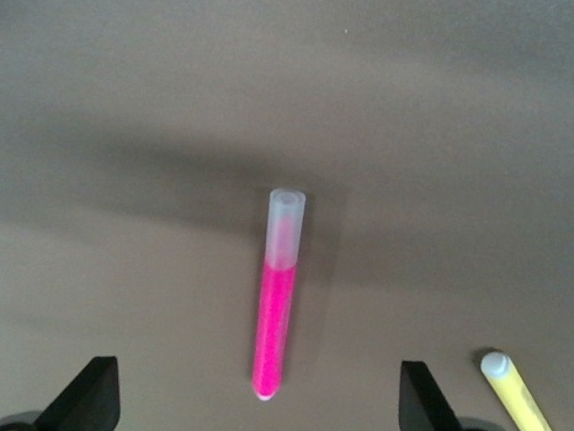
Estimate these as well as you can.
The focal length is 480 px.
Operator: What two moves in the plane perpendicular to the gripper's axis would put the TCP in line with the pink marker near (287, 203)?
Robot: Adjust 0.9cm to the right and 6.0cm up.
Operator: What's the camera depth reading for the pink marker?
Robot: 20.6cm from the camera.
